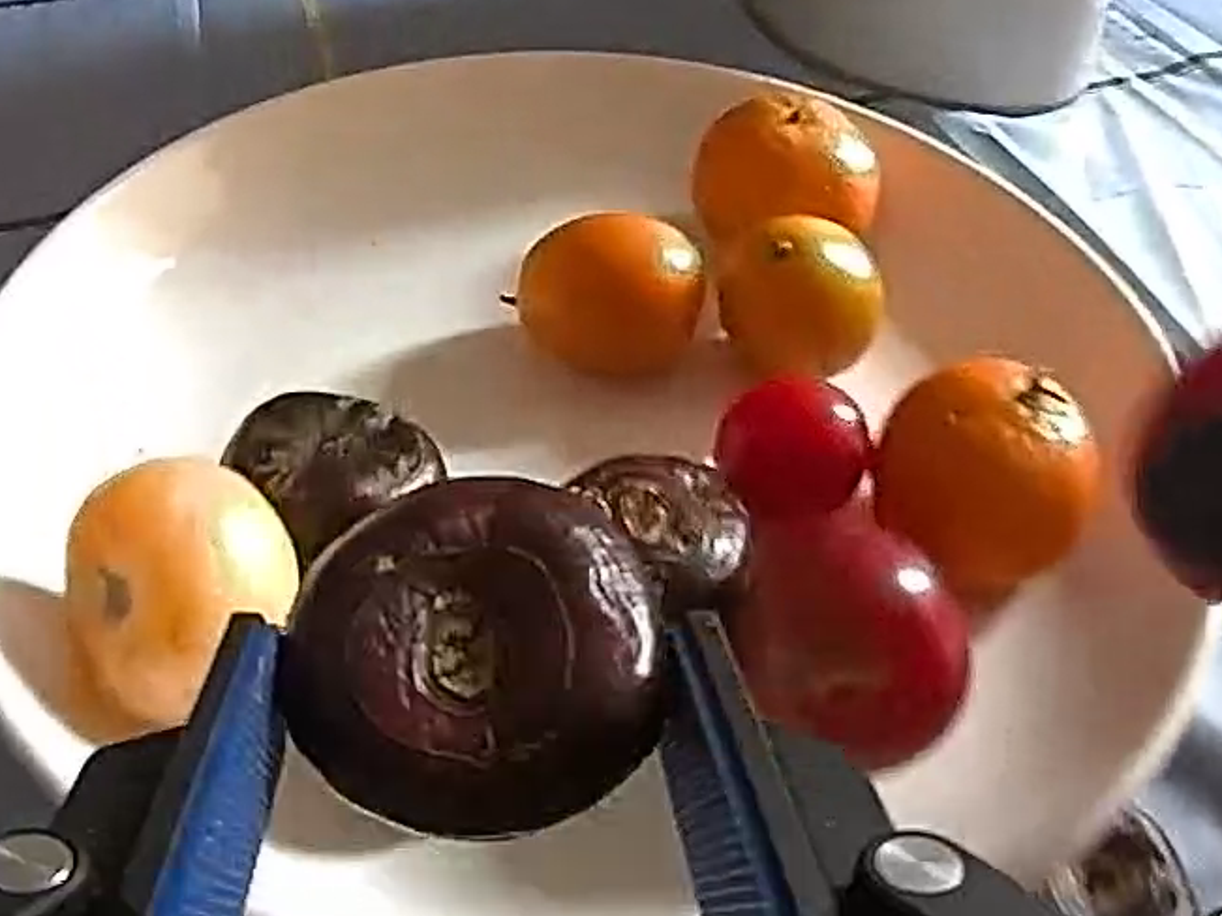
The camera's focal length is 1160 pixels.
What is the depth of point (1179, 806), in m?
0.18
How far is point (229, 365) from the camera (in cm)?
26.0
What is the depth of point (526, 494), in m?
0.12
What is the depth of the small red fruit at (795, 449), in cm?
22.2
